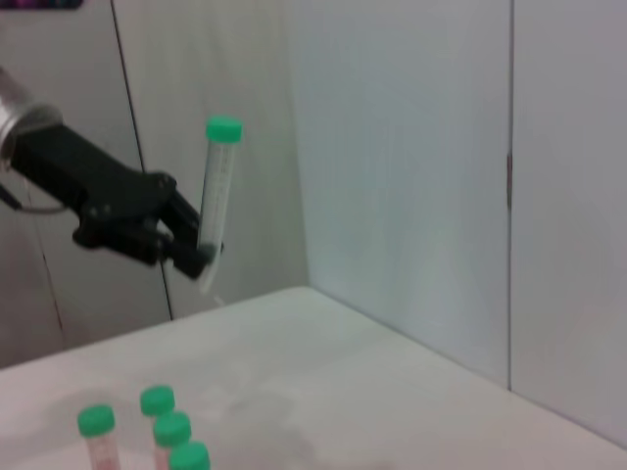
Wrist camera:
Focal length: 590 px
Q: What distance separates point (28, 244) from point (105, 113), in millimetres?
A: About 429 millimetres apart.
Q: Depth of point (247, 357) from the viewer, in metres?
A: Close to 0.667 metres.
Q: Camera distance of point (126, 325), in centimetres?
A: Maybe 188.1 centimetres.
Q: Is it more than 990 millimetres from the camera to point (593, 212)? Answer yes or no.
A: No.
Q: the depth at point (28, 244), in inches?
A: Roughly 66.2 inches from the viewpoint.
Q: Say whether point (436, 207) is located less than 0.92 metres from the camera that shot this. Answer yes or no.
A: Yes.
